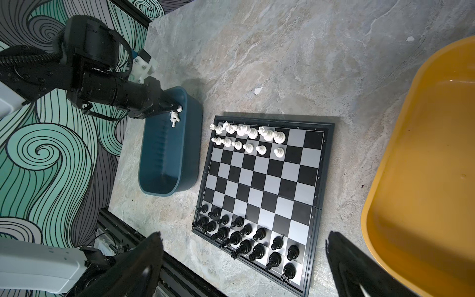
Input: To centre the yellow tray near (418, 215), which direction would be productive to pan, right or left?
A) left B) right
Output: B
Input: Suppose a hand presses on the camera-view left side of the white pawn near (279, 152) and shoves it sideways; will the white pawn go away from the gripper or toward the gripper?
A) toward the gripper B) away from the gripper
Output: B
